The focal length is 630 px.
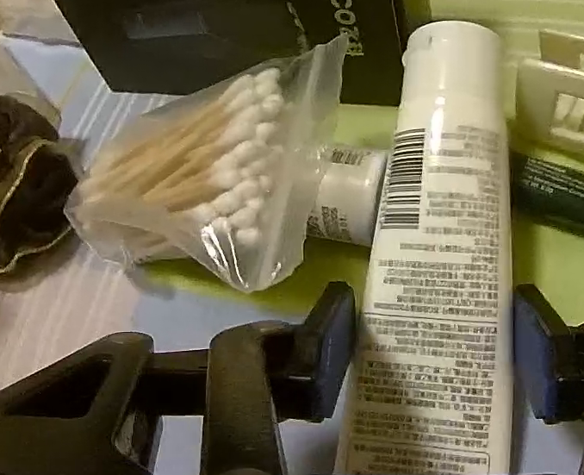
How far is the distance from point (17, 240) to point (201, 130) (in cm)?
8.3

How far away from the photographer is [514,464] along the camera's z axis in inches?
5.88

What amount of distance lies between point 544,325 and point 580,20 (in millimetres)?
152

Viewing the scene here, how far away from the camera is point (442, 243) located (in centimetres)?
15.0

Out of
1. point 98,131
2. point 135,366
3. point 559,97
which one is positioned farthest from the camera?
point 98,131

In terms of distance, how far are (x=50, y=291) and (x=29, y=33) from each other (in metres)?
0.14

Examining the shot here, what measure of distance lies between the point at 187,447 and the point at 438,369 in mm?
74

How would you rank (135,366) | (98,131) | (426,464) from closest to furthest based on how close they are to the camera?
1. (135,366)
2. (426,464)
3. (98,131)

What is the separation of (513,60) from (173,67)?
0.398 feet

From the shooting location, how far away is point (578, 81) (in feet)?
0.52

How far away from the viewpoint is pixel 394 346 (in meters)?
0.15

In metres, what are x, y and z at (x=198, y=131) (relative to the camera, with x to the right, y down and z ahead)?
(-0.026, -0.029, 0.177)

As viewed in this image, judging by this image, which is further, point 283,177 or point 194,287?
point 194,287

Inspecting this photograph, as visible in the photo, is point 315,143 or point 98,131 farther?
point 98,131

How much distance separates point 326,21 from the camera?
0.18 m

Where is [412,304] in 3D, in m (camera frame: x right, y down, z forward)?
(0.028, 0.016, 0.151)

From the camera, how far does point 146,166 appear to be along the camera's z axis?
18.3cm

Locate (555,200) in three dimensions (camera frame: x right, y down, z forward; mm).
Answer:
(73, -9, 168)

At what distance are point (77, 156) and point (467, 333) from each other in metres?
0.15

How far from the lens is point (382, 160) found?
170 millimetres

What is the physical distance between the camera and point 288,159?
15.6 centimetres

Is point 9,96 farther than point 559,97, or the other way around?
point 9,96

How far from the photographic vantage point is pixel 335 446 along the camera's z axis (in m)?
0.16
